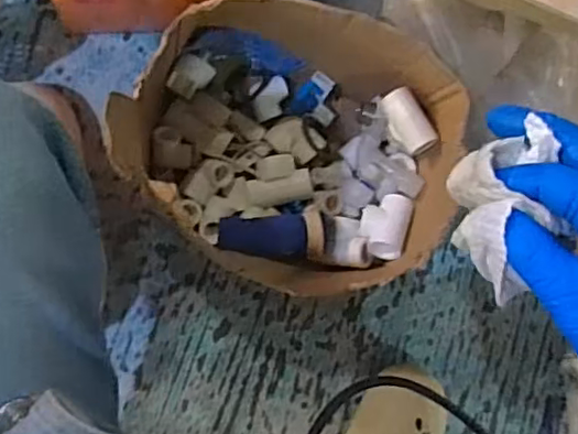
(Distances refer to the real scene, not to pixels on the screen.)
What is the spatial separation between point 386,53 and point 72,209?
400mm

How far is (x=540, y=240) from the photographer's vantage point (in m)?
0.271

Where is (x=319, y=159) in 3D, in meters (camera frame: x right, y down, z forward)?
(0.035, -0.065, 0.746)

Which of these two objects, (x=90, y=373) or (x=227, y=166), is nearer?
(x=90, y=373)

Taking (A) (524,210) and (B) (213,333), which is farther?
(B) (213,333)

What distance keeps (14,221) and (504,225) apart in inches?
8.43

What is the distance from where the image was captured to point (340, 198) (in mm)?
745

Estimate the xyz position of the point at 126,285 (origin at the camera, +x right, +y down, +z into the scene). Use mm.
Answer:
(-177, 75, 738)

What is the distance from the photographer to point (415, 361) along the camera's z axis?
31.51 inches

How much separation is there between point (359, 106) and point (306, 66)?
7.5cm

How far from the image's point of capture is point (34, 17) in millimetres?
724

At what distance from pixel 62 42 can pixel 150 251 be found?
0.807 feet

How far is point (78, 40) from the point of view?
2.438ft

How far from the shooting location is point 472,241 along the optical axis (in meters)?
0.294

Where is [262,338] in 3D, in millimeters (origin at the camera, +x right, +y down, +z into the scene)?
(-30, 139, 765)

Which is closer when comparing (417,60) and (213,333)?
(417,60)

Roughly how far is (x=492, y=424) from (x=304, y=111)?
1.473ft

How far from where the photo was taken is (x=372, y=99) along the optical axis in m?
0.762

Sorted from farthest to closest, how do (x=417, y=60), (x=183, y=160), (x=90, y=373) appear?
(x=183, y=160) > (x=417, y=60) > (x=90, y=373)

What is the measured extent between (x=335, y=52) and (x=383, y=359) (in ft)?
1.187

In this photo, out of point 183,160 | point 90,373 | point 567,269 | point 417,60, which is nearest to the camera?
point 567,269

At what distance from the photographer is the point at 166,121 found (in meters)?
0.707

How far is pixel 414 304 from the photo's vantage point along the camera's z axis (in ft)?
2.631
